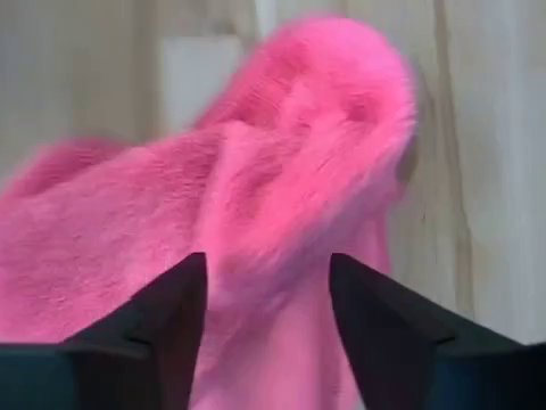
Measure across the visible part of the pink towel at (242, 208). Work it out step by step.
Actual span ≈ 16.1 cm
Endpoints: (23, 173), (383, 232)
Span in pixels = sqrt((383 - 23)^2 + (232 - 173)^2) = 365 px
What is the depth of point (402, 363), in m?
0.069
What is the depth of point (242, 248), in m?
0.133
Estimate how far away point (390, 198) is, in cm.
17.0
